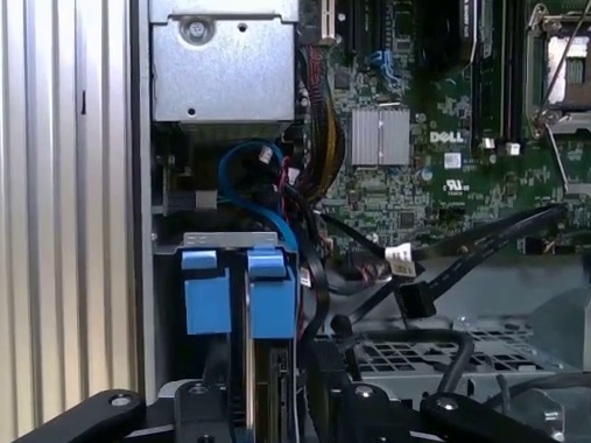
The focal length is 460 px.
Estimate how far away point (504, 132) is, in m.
0.34
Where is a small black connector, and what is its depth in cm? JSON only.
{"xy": [415, 301], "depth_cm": 18.5}
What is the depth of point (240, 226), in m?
0.27
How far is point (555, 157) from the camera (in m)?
0.35
